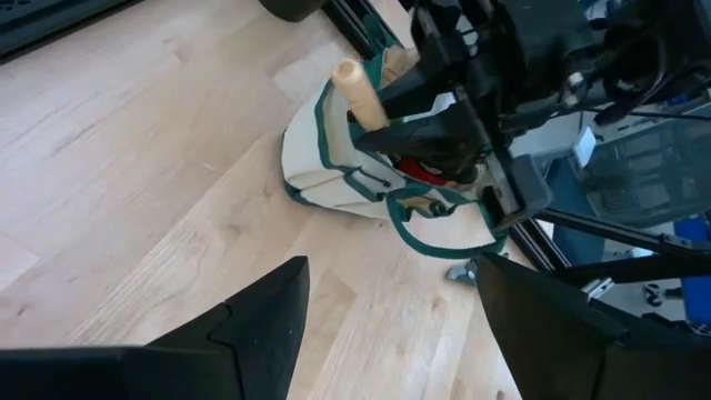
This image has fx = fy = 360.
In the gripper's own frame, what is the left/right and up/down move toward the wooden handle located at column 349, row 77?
16 mm to the left, 53 mm up.

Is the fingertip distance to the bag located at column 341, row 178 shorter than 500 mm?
Yes.

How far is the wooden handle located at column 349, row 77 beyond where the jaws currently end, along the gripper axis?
138 mm.

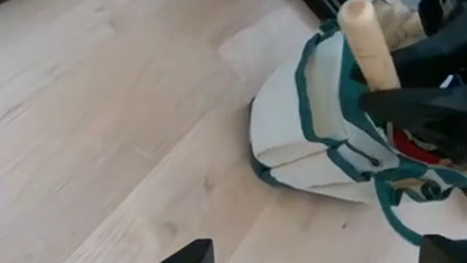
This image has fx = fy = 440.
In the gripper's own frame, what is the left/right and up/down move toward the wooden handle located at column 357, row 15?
27 mm to the right, 55 mm up.

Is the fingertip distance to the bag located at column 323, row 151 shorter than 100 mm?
No.

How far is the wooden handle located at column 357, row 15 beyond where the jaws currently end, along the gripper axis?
119 mm.

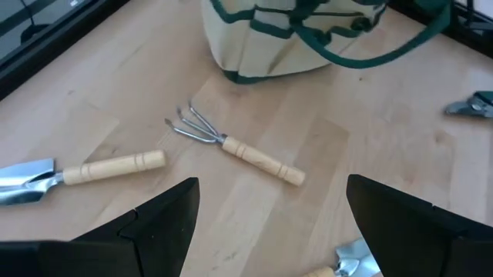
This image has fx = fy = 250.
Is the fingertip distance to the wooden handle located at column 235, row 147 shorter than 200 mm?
Yes.

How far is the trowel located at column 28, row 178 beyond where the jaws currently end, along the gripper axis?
102 mm.

